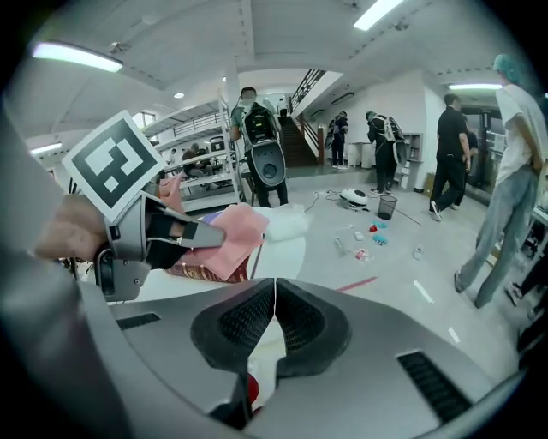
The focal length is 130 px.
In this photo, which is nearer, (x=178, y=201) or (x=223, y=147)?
(x=178, y=201)

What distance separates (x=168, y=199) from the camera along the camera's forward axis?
3.681 ft

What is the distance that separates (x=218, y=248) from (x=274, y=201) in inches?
86.13

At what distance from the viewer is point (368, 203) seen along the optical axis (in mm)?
1850

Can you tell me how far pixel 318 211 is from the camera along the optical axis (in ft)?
6.03

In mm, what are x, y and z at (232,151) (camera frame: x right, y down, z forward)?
(-775, -1147, 2146)

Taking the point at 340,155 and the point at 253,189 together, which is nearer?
the point at 253,189

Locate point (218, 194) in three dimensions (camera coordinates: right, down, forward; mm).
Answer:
(-1218, -445, 2644)

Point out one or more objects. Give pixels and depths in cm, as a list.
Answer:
- cloth (229, 241): 18.6 cm

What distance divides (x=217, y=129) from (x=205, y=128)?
19.3cm

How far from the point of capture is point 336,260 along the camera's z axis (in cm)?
102.4

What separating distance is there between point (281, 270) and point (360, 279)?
0.94 meters

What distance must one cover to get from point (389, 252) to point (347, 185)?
2140 millimetres

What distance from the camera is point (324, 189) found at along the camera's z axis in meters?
2.64

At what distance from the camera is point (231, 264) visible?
0.17 metres

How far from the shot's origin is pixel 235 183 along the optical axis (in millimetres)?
2072

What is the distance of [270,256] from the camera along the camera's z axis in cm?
27.3

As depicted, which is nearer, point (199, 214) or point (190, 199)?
point (199, 214)
